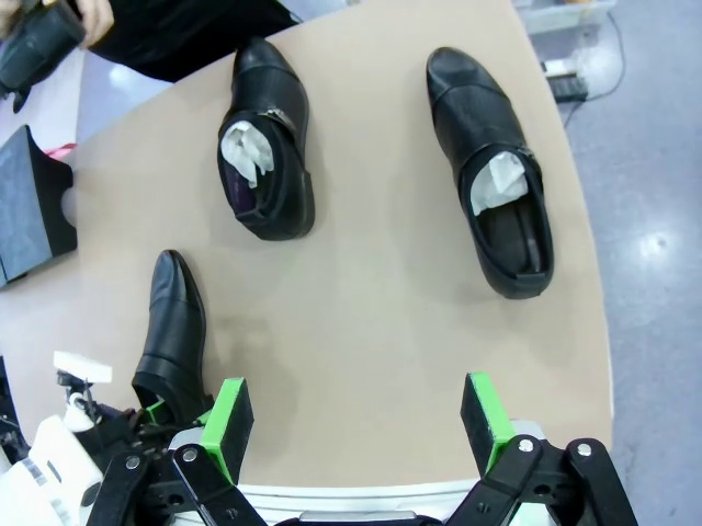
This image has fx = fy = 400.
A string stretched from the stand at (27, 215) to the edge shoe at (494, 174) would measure 71.4 cm.
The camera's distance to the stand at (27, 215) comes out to 52.7 cm.
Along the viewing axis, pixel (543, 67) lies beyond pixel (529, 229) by 80.7 cm.
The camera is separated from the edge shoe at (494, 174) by 31.4 cm.
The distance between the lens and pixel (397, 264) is 42.4 cm.
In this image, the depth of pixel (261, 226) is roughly 38.7 cm.
